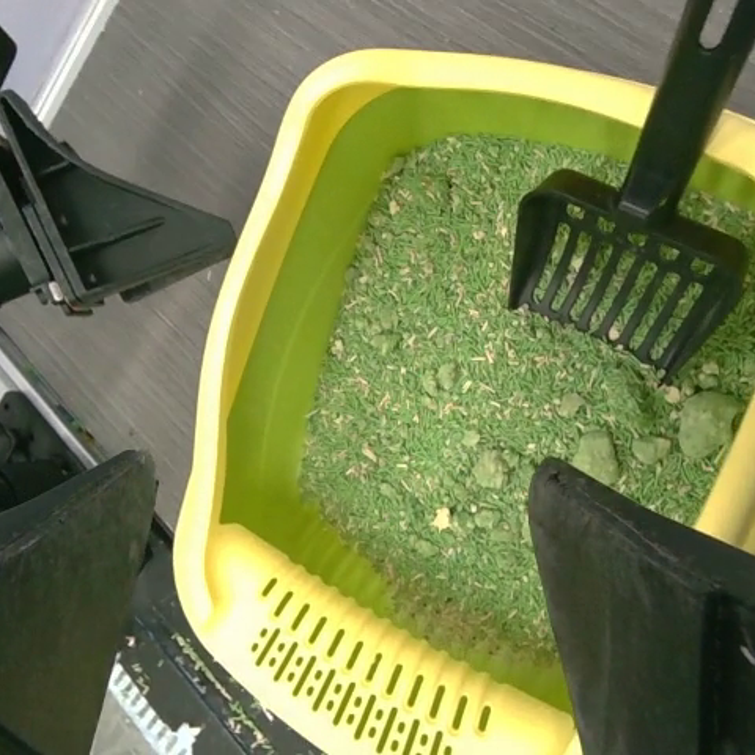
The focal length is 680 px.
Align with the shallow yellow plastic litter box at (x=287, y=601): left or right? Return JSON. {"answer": "left"}
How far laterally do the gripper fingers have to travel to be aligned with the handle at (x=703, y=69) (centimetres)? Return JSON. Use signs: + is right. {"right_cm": 11.0}
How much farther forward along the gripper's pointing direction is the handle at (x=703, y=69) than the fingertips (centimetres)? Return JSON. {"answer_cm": 12.0}
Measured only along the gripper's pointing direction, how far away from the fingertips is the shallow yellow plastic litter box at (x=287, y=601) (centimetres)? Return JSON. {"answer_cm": 6.8}
